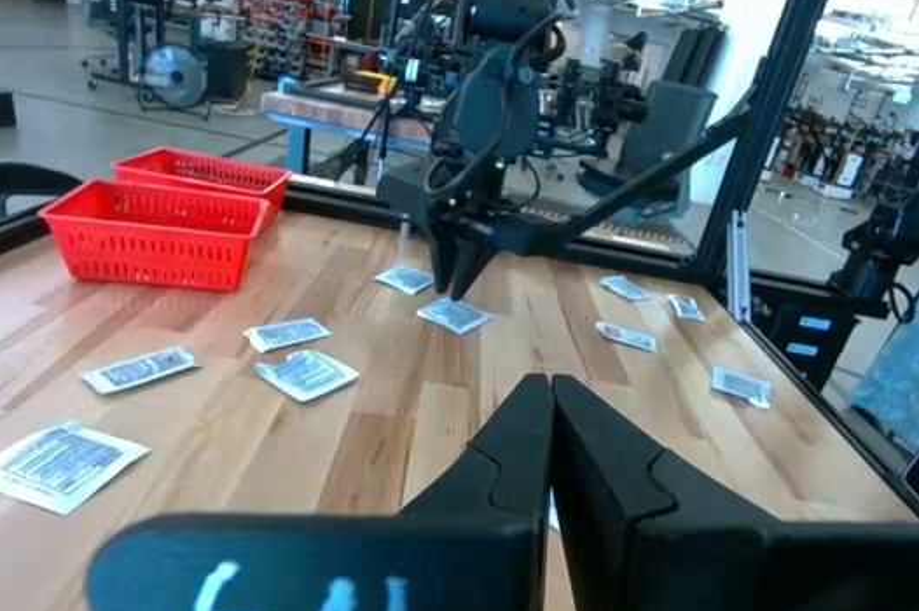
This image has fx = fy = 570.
1. If this photo were flipped upside down, would the small packet @ x=135, y=372 appear above the white printed packet @ x=56, y=466? Format: JSON
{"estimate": "no"}
2. If you faced the camera, which of your ears, right or left, would be farther from the small packet @ x=135, y=372? Format: JSON
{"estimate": "left"}
3. From the wrist camera's view, if the gripper slides right, is it moving away from or toward the white printed packet @ x=56, y=466? Format: JSON
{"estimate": "away from"}
